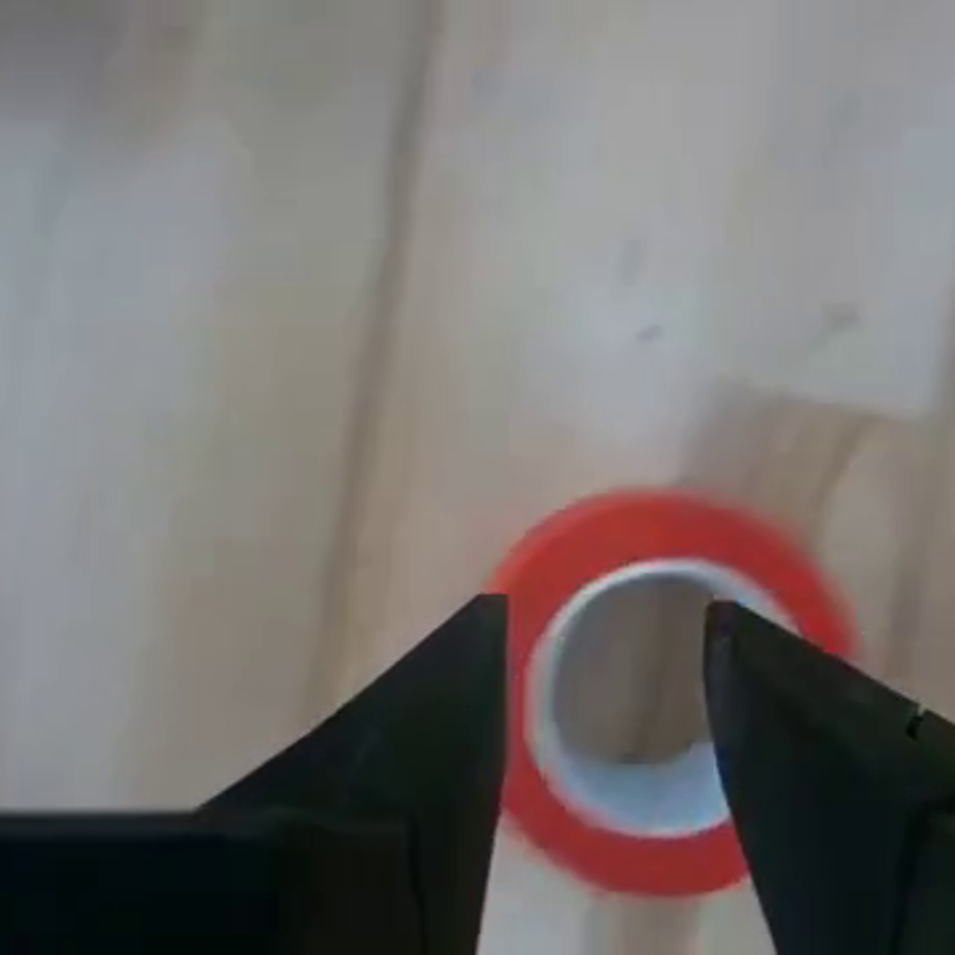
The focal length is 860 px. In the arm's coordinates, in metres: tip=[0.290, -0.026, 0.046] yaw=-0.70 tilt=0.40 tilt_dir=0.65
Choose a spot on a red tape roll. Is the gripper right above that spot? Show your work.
Red tape roll: pixel (656, 696)
Spot straight below the gripper: (588, 618)
Offset right in the image ≈ 0.017 m
Offset up in the image ≈ -0.017 m
Image right, in the arm's axes = (cos(yaw), sin(yaw)) = (cos(-0.70), sin(-0.70)) = (0.765, -0.644)
Image up, in the arm's axes = (-sin(yaw), cos(yaw)) = (0.644, 0.765)
Move = offset right · image right + offset up · image up = 0.017 · (0.765, -0.644) + (-0.017) · (0.644, 0.765) = (0.002, -0.024) m
Target = tip + move = (0.290, -0.026) + (0.002, -0.024) = (0.292, -0.050) m
Length of the move = √(0.002² + (-0.024)²) = 0.024 m
Lined up (within 0.02 m)? 0.024 ≥ 0.02, so no
